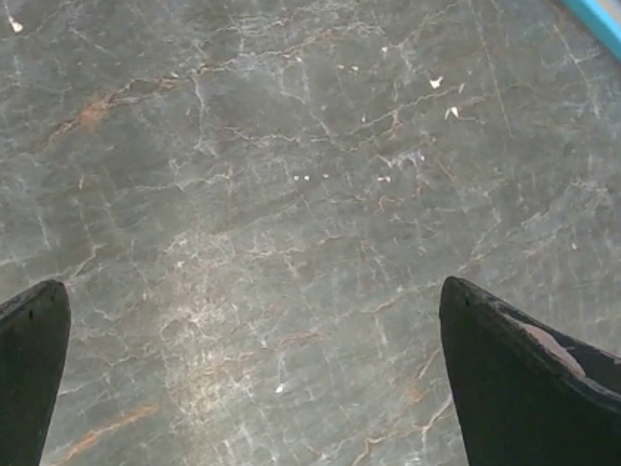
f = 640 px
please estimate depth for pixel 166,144 Roughly 35.2 centimetres.
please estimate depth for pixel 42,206 Roughly 32.2 centimetres.
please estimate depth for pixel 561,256 Roughly 51.2 centimetres.
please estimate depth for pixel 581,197 Roughly 51.8 centimetres.
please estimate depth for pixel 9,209 Roughly 31.5 centimetres.
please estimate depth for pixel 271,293 Roughly 39.2 centimetres.
